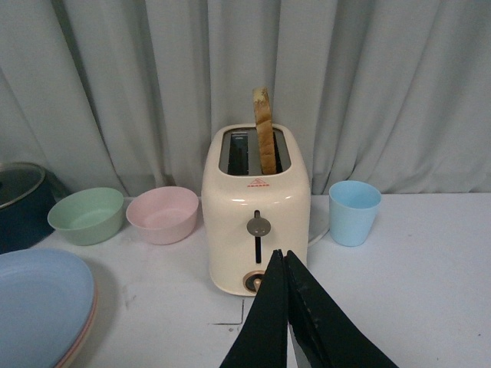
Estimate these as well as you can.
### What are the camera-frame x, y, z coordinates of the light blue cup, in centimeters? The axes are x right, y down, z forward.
17.3, 1.9, 48.8

